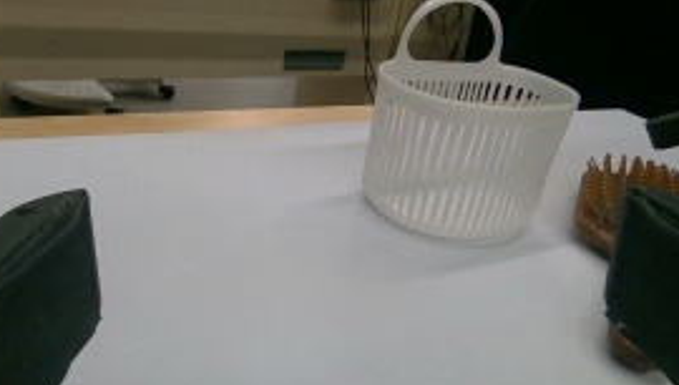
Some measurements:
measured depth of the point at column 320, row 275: 29.9 centimetres
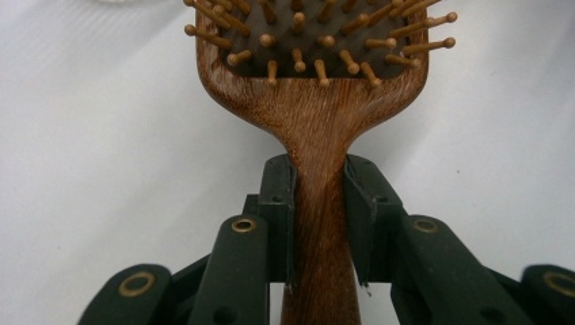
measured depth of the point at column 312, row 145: 8.1 centimetres
